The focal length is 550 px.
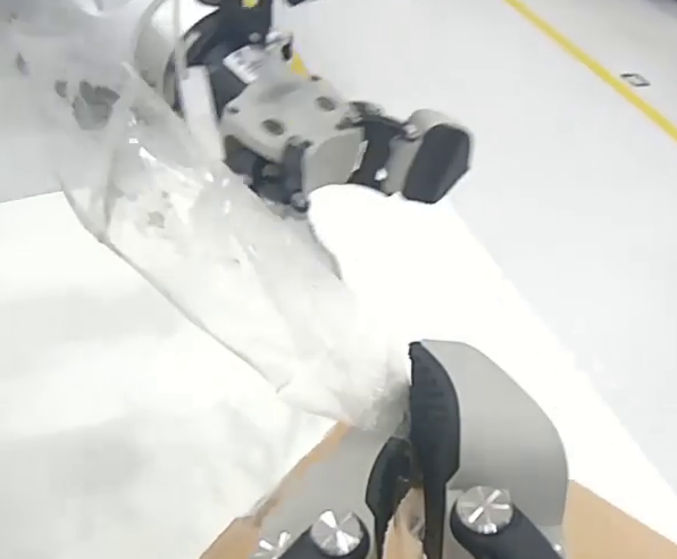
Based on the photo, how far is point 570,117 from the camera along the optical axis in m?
2.178

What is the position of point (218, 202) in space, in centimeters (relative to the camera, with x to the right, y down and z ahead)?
(-2.6, -1.5, 12.7)

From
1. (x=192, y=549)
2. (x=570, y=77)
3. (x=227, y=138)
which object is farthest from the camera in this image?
(x=570, y=77)

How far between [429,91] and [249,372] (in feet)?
6.216

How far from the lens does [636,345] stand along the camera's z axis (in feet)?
4.484

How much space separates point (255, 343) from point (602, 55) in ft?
9.901

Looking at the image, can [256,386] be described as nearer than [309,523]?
No

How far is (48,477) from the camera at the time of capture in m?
0.440

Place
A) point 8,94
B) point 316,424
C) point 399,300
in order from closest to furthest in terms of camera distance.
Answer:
point 316,424, point 399,300, point 8,94

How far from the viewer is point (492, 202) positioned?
1.746 m

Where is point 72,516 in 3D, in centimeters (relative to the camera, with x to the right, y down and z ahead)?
(-20.7, 18.2, 41.8)

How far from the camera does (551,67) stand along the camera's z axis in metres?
2.460

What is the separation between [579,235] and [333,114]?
1.543 m

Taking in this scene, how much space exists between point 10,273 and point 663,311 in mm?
1531

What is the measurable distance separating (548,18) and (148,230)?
3200 mm

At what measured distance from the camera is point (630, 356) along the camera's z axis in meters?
1.341

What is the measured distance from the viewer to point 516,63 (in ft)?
8.027

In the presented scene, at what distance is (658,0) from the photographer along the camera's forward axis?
3.367 meters

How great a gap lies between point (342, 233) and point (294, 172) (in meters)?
0.352

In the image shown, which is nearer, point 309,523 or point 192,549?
point 309,523

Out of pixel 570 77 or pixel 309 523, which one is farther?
pixel 570 77

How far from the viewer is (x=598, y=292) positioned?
1503 millimetres

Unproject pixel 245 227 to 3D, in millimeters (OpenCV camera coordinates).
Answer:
(-21, -10, 127)
